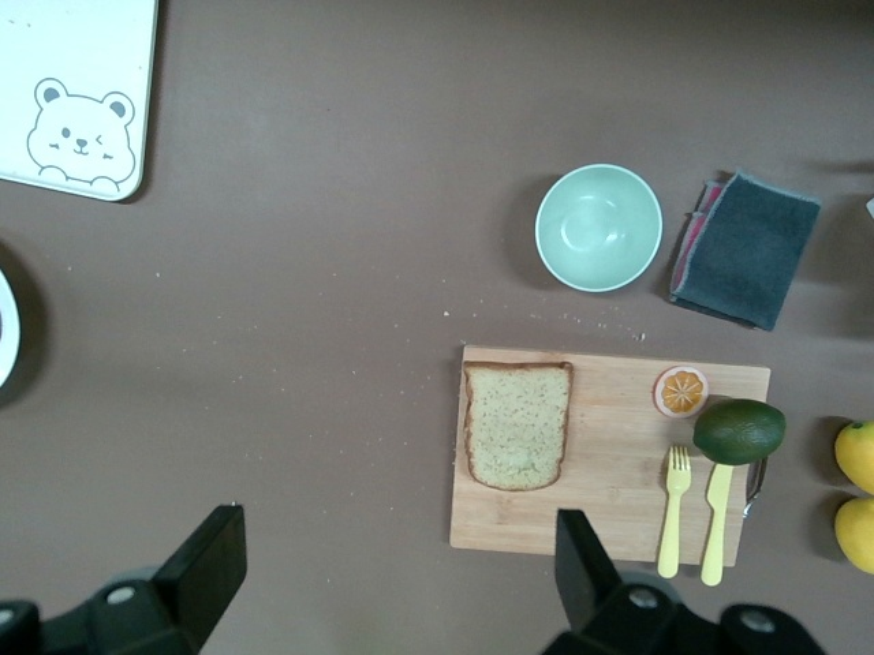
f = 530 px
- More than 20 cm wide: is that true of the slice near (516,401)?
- Nope.
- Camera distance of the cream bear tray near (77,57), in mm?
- About 543 mm.
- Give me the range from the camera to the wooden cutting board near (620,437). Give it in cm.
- About 58 cm.
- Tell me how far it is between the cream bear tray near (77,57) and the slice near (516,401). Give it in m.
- About 0.58 m.
